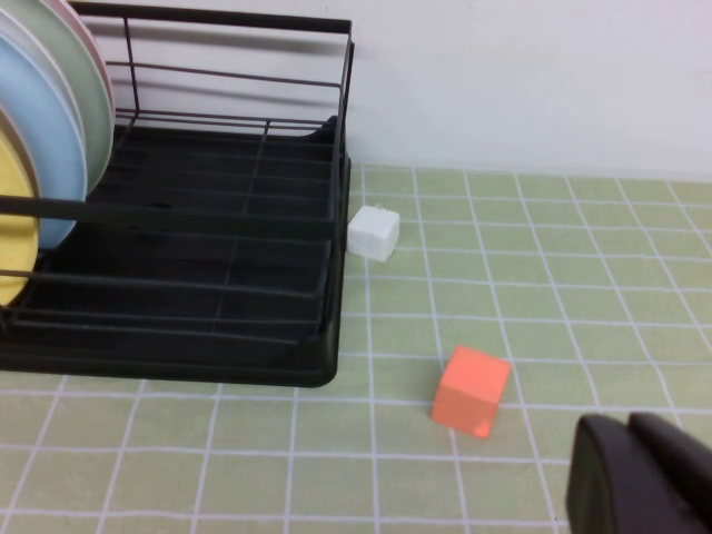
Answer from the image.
How far away from the viewer does the orange cube near column 472, row 391 sit? No need to be exact.
414 mm.

Can you tell how far the spot at pixel column 513, row 476 is from the camera? No need to be exact.
420 mm.

Report the depth value at the spot at pixel column 651, row 184. No need to be exact.
709 mm.

